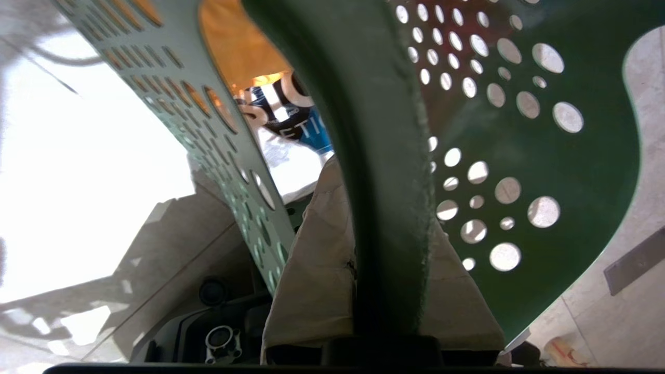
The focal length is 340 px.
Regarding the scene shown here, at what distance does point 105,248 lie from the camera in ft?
1.44

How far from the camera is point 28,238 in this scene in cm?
40.1

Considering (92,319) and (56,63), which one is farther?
(92,319)

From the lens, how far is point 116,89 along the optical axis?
36.8 cm

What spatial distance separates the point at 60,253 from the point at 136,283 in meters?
0.10

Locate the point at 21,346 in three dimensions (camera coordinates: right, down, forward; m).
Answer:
(-0.422, 0.208, 0.455)

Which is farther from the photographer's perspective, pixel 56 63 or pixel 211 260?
pixel 211 260

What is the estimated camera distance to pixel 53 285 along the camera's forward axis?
43.4 cm

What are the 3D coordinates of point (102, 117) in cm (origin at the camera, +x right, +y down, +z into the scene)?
(-25.8, -8.5, 37.4)

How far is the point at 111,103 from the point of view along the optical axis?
372mm

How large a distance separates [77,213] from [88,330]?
18.8cm

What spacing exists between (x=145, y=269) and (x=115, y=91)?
0.793 feet

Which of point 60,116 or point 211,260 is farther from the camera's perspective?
point 211,260

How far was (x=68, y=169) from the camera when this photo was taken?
1.260 feet

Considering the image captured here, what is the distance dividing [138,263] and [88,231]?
0.08 meters

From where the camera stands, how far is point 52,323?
1.496 feet

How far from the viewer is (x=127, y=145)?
39.6cm

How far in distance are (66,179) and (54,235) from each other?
0.08 meters

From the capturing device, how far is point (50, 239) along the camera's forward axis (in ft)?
1.34

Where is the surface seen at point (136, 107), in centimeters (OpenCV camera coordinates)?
(-22.4, -9.8, 38.4)

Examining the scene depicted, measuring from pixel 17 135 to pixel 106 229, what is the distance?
0.455ft
